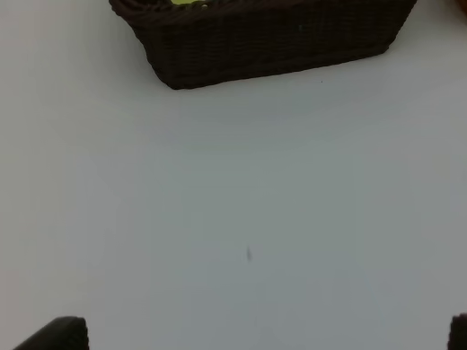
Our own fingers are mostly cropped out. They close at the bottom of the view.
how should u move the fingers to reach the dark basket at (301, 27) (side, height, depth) Move 4.2 centimeters to the right, 2.7 centimeters up and 40.9 centimeters forward.
